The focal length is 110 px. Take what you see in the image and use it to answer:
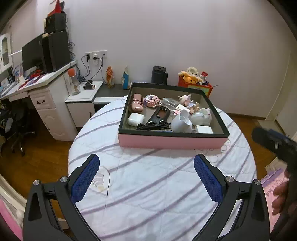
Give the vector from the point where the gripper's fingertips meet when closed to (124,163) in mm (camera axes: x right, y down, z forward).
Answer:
(-45, 56, 104)

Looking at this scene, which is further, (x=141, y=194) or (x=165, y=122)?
(x=165, y=122)

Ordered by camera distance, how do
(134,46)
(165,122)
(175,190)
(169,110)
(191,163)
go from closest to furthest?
(175,190) < (191,163) < (165,122) < (169,110) < (134,46)

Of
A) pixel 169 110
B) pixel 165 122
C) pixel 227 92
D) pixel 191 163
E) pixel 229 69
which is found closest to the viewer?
pixel 191 163

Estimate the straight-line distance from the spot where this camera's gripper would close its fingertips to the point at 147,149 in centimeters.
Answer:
14.0

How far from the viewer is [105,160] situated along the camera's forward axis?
0.768 ft

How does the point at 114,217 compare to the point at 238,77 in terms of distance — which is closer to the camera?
the point at 114,217

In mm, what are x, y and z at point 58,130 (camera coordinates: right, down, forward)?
(-900, 95, 932)

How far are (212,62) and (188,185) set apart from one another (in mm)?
1335

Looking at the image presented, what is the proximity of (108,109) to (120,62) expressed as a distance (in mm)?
892

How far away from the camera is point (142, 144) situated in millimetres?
259

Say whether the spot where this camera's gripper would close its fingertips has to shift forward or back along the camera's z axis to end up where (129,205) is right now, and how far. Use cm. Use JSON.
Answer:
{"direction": "forward", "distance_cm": 3.8}

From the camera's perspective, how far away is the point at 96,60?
0.984 metres

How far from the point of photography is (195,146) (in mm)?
264

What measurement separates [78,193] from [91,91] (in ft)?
3.560

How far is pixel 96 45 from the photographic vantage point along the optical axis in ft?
2.903

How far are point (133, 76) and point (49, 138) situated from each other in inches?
50.41

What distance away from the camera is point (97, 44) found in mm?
883

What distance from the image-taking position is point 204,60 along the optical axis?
101.5cm

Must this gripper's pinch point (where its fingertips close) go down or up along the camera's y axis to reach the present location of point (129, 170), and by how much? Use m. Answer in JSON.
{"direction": "down", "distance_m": 0.067}

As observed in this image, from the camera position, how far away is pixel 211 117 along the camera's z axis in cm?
31.2

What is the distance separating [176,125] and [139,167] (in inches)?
5.34

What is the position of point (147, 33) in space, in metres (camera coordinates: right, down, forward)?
(0.016, -0.832, 0.846)

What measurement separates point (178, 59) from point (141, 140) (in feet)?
3.598

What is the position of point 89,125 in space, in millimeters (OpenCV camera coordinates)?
(-167, 10, 310)

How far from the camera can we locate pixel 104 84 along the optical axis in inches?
45.50

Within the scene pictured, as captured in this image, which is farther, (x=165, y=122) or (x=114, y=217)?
(x=165, y=122)
